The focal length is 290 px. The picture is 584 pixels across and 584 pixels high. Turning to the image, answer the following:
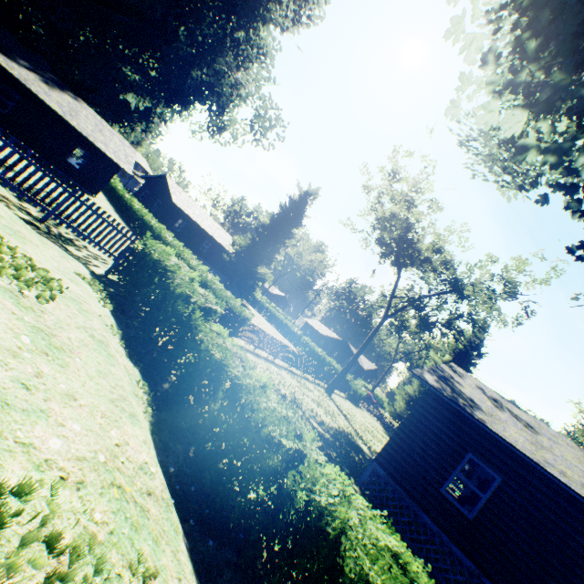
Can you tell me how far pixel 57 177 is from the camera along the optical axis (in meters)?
8.55

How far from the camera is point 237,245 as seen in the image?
42.7m

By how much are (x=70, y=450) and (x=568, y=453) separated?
1478cm

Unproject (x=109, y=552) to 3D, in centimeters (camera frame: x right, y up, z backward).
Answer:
(-119, -169, -189)

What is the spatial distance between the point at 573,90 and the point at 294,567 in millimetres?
7624

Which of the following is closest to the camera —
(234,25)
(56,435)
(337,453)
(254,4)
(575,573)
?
(56,435)

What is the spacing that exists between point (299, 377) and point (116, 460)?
66.1 ft

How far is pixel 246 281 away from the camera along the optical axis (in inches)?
1766

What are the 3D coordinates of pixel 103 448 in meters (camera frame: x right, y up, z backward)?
(-1.68, -1.39, -2.60)

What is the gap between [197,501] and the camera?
15.0 feet

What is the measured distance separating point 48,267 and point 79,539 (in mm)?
5304

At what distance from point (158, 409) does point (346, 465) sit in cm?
918

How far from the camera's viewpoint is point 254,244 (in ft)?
141

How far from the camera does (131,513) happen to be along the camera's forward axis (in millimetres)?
2451

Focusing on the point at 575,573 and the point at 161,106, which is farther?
the point at 161,106

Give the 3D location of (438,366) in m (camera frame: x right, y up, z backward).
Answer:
(6.61, -3.36, -13.18)

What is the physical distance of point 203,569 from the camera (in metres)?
3.73

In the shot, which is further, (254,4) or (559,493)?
(254,4)

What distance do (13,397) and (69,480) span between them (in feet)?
2.44

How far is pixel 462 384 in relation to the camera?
12.1 metres

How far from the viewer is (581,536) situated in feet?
26.0

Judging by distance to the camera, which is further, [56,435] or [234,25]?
[234,25]

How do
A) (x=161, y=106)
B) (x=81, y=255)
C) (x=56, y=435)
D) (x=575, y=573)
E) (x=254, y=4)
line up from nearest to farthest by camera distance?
(x=56, y=435)
(x=575, y=573)
(x=81, y=255)
(x=254, y=4)
(x=161, y=106)
